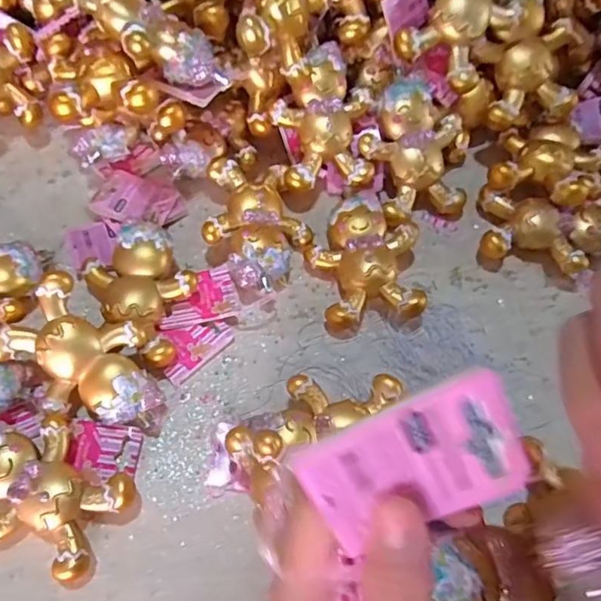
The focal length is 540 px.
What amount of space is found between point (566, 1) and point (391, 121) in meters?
0.18

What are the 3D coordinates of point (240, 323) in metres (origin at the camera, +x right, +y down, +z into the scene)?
(-0.046, 0.020, 0.410)

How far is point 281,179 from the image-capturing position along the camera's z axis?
45.7 cm

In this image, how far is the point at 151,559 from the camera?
1.039ft

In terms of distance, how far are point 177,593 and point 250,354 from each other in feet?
0.56

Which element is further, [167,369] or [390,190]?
[390,190]

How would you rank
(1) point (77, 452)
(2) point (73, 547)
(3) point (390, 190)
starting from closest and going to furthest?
(2) point (73, 547) < (1) point (77, 452) < (3) point (390, 190)

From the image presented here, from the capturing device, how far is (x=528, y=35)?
489mm

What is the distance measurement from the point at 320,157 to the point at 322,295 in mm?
110

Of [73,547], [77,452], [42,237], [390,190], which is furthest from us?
[390,190]

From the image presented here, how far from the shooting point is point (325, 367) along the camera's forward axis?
401mm

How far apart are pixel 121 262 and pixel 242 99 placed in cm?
17.6

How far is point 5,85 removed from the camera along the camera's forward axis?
0.45 m

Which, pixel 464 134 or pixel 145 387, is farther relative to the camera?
pixel 464 134

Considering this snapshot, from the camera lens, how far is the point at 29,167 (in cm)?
45.8

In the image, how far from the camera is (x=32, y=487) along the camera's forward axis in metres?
0.30

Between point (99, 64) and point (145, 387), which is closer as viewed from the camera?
point (145, 387)

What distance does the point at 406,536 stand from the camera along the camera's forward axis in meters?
0.15

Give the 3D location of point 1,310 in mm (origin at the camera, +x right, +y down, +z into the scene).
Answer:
(-202, 7, 354)

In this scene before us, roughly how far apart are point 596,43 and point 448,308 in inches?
11.01

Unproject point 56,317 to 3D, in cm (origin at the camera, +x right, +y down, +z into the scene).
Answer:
(-16.2, 1.2, 35.0)

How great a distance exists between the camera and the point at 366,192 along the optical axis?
1.506 ft

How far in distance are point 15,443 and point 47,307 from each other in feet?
0.29
